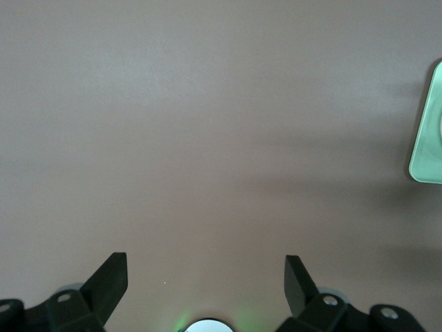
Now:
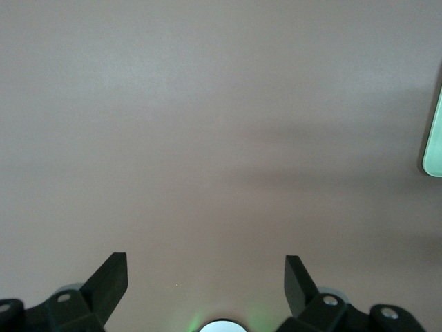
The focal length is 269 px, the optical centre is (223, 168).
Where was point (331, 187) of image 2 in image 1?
[319, 190]
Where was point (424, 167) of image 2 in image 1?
[410, 172]
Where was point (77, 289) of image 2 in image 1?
on the gripper
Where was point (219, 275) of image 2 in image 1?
[207, 274]
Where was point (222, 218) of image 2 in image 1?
[211, 217]
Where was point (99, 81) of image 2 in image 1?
[93, 79]
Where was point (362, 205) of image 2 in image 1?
[350, 208]
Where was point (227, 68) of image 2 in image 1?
[219, 70]
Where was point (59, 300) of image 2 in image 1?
on the gripper
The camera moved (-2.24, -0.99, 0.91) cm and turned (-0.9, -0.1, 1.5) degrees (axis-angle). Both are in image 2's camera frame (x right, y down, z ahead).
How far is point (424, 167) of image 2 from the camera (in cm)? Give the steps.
In image 1: (410, 172)
Lens distortion: small
With the camera's turn undone = (410, 172) rotated by (0.9, 0.1, -1.5) degrees = (411, 163)
Disparity in x = 411 − 424 = -13 px
Pixels from centre = 411 − 223 = 188 px
Depth = (focal length × move right − pixels from centre × move ahead) / disparity = (269 × (-2.24) − 188 × 0.91) / (-13) = (-602.56 − 171.08) / (-13) = -773.64 / (-13) = 59.5 cm
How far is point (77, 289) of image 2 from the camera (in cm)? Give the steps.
In image 1: it moves with the camera, so can't triangulate
Depth by eye ≈ 11.9 cm
